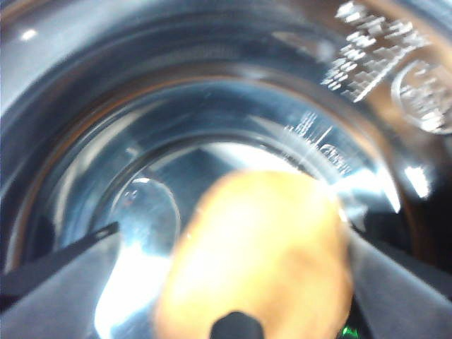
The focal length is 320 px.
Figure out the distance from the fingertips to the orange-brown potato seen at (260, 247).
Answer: about 1.8 in
